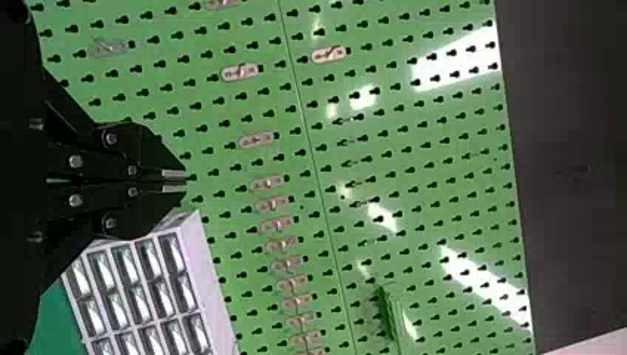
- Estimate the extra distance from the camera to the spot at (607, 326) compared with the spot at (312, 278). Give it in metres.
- 0.224 m
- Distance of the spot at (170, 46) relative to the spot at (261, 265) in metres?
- 0.517 m
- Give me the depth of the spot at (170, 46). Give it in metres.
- 0.663 m
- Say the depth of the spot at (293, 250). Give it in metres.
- 0.756 m
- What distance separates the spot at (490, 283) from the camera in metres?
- 0.834 m
